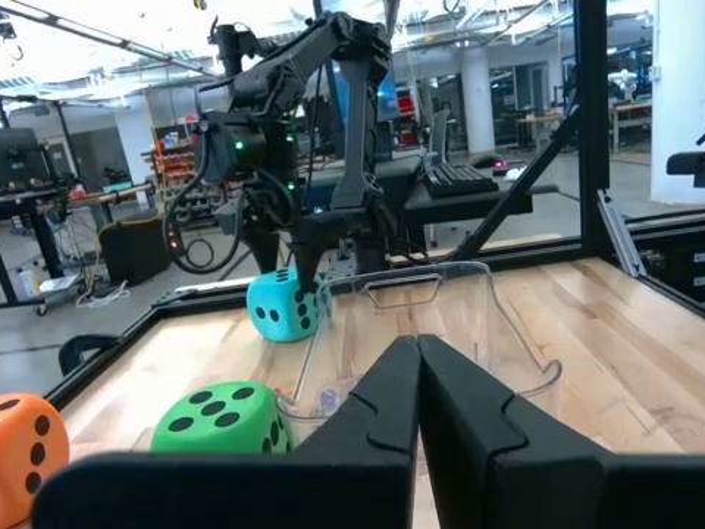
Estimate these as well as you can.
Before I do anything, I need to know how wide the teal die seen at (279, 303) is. 9.0 cm, roughly.
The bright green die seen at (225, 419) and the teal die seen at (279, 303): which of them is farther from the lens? The teal die, it's more distant.
